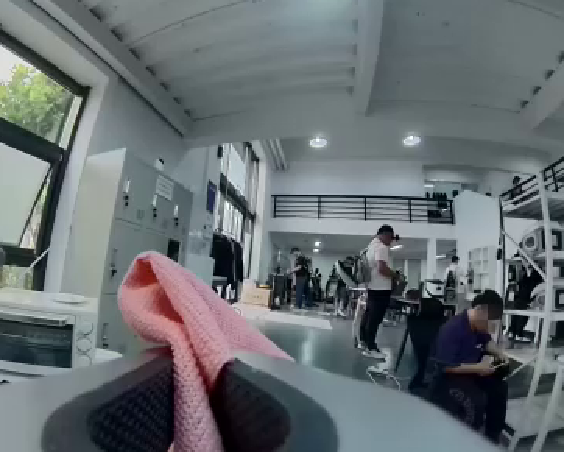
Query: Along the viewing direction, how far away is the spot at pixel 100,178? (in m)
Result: 1.12
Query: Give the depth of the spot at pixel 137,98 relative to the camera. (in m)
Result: 1.70
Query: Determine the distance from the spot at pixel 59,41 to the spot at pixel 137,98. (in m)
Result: 0.86
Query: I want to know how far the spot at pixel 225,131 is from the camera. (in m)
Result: 2.42
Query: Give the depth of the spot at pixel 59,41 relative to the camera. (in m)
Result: 0.86
